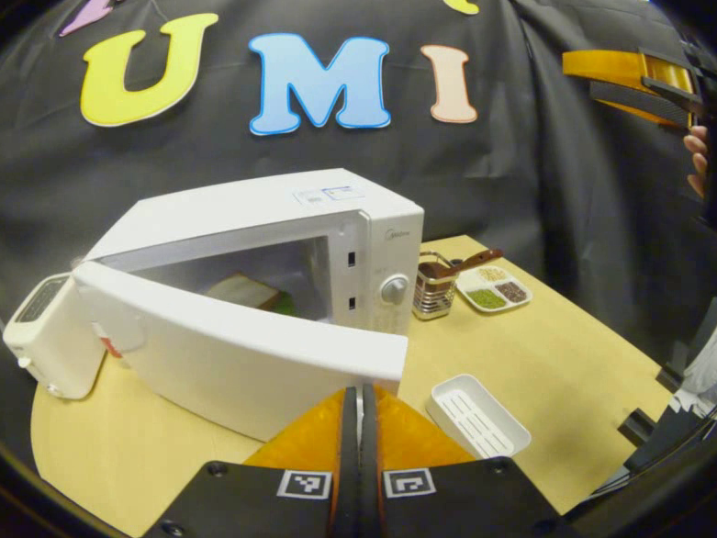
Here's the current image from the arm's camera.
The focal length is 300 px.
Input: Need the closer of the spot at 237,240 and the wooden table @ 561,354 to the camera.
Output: the spot at 237,240
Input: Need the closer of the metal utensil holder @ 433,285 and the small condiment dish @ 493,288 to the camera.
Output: the metal utensil holder
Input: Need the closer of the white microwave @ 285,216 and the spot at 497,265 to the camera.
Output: the white microwave @ 285,216
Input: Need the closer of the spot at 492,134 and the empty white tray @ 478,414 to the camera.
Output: the empty white tray @ 478,414
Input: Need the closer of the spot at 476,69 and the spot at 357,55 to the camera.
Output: the spot at 357,55
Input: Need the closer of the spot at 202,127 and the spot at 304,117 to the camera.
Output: the spot at 202,127
